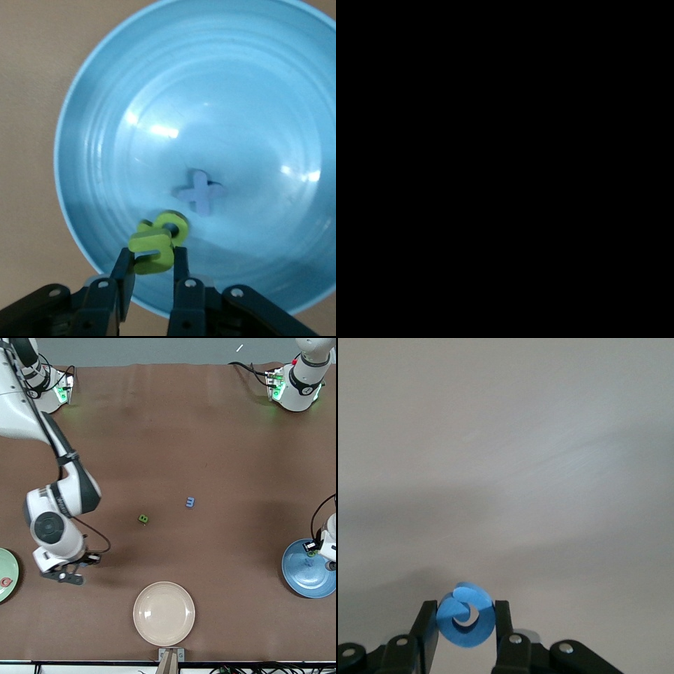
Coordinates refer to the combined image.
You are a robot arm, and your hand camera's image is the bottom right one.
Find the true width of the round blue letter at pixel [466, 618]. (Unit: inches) 1.2 in.
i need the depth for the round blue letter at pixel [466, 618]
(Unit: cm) 15.0 cm.
